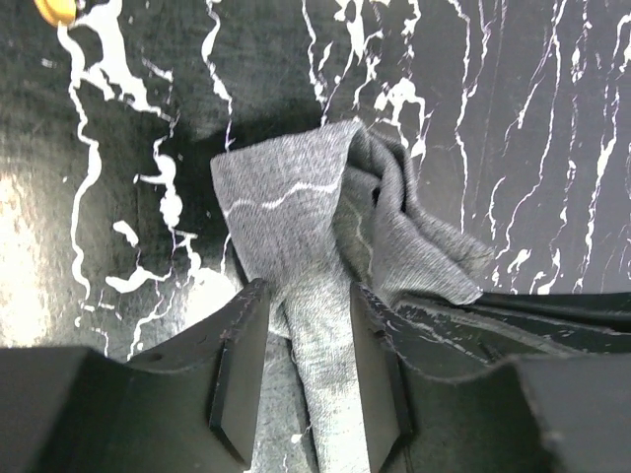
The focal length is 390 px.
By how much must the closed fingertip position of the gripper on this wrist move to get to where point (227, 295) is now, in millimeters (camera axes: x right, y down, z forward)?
(-40, 6, 29)

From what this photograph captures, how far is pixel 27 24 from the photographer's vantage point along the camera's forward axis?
0.12 metres

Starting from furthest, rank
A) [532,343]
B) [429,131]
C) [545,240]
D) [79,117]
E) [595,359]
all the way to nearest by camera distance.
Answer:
[545,240] > [429,131] > [79,117] > [532,343] > [595,359]

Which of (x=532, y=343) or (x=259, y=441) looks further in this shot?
(x=259, y=441)

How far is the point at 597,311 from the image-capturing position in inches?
4.71

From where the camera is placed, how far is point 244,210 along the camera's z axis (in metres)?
0.14

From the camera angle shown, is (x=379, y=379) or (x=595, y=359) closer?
(x=595, y=359)

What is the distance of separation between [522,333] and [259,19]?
150 millimetres

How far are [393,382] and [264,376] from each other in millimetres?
143

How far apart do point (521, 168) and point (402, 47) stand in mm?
117

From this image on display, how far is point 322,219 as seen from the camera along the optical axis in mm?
145

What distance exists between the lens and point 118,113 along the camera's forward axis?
14.1 centimetres

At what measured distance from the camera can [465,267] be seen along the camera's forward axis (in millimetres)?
143

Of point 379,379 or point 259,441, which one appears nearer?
point 379,379

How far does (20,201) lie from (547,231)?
303 mm

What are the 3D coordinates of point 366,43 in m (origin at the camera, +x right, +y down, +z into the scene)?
(0.023, -0.090, 0.175)

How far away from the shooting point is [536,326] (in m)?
0.12

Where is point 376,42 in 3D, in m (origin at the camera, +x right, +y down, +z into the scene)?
(0.028, -0.092, 0.178)

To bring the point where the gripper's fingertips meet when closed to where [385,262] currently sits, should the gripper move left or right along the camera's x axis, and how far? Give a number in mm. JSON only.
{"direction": "right", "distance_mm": 28}

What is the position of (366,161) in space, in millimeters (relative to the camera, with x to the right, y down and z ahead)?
(21, -33, 162)

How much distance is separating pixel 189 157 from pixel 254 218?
0.04m

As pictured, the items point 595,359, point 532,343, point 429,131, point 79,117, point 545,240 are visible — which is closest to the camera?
point 595,359

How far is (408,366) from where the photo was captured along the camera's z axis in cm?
6.9

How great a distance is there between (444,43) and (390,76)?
0.04 m

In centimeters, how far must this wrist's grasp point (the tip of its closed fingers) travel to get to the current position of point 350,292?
1.8

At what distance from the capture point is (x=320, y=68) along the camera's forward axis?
0.17m

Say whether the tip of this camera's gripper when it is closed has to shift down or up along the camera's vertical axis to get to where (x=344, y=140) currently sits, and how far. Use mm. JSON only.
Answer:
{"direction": "up", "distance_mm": 56}
